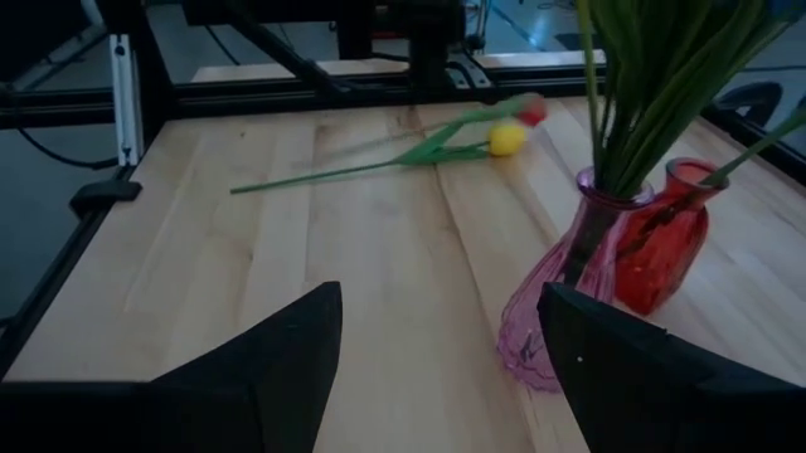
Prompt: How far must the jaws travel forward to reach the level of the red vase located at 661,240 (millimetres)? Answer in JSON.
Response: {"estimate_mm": 164}

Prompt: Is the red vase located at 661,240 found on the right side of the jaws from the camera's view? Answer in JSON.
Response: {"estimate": true}

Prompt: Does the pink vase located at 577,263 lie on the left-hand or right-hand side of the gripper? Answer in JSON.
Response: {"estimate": "right"}

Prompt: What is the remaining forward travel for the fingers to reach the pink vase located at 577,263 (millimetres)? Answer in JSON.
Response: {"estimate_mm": 100}

